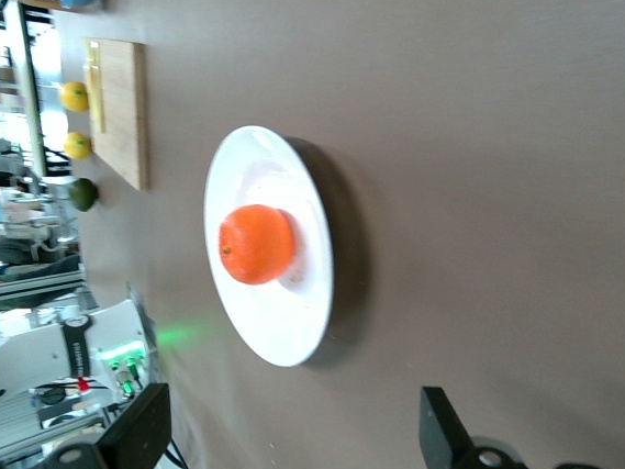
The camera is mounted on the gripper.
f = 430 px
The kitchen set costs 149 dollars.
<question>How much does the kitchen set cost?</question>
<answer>149 dollars</answer>
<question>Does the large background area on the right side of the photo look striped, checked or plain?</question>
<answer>It looks plain, with no stripes or checks.</answer>
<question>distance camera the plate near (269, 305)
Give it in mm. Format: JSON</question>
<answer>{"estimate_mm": 443}</answer>
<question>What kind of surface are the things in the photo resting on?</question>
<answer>A brownish-grey tabletop</answer>
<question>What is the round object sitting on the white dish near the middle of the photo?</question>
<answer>It is an orange citrus fruit, like an orange or a mandarin.</answer>
